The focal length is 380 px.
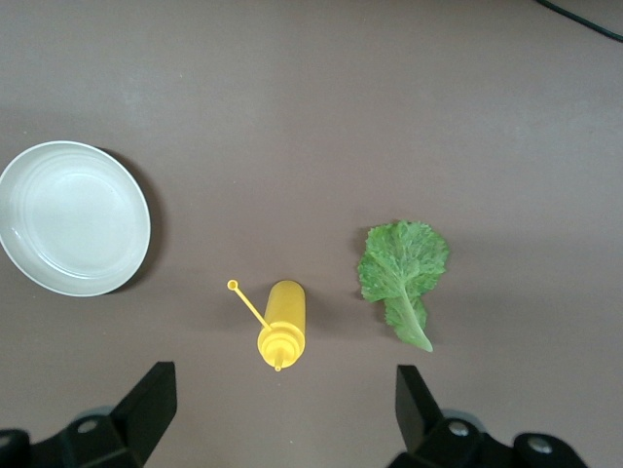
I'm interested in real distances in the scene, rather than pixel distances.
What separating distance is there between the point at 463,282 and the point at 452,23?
32.2 cm

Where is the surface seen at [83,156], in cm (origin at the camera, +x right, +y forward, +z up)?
(-29.0, 47.0, 10.0)

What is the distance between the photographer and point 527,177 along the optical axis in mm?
476

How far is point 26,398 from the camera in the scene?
1.822ft

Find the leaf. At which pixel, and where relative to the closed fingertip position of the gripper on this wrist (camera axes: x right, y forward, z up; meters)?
(401, 274), offset (0.123, 0.317, 0.010)

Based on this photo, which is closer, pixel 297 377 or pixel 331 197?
pixel 331 197

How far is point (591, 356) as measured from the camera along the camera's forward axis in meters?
0.523

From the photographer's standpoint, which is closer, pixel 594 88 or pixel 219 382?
pixel 594 88

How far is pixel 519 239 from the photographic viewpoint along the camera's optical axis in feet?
1.614

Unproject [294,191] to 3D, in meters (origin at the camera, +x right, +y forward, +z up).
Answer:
(-0.025, 0.486, 0.057)

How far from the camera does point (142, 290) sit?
0.518 meters

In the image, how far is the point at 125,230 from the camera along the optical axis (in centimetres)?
49.4

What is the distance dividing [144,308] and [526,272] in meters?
0.524

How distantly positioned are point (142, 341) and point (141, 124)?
29.9cm

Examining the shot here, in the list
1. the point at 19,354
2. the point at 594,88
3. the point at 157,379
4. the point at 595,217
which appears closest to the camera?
the point at 157,379

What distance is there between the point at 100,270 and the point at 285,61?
364 millimetres

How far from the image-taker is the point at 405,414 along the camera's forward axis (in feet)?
0.433

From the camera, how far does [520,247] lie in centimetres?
49.4
